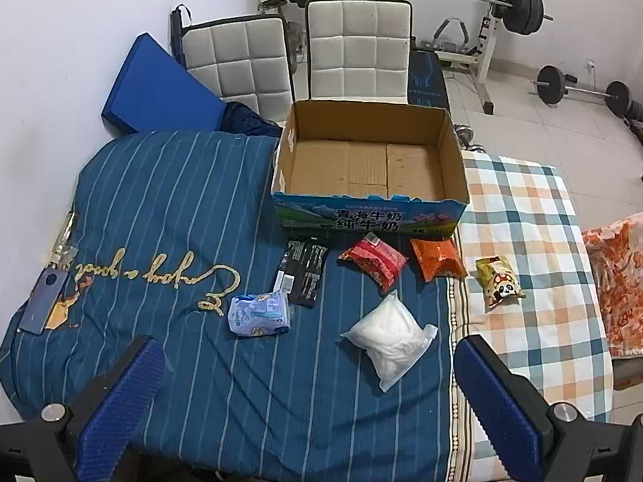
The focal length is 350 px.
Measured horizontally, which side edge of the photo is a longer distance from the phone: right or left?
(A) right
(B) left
A
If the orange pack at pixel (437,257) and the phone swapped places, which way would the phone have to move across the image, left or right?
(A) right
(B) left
A
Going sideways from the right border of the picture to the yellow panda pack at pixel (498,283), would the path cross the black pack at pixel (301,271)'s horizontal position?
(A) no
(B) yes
A
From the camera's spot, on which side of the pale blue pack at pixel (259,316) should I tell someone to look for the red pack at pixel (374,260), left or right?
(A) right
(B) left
A
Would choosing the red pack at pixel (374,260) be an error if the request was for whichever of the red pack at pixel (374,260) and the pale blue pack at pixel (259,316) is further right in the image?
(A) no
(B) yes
A
